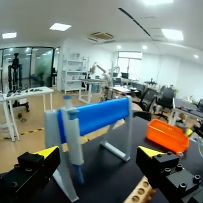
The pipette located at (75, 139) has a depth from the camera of 183 millimetres.
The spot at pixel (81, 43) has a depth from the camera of 4575 millimetres.
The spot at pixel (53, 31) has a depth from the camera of 3161 millimetres.
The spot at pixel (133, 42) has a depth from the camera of 3822 millimetres.
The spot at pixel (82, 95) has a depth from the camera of 4278 millimetres.
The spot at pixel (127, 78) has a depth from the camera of 5943 millimetres.
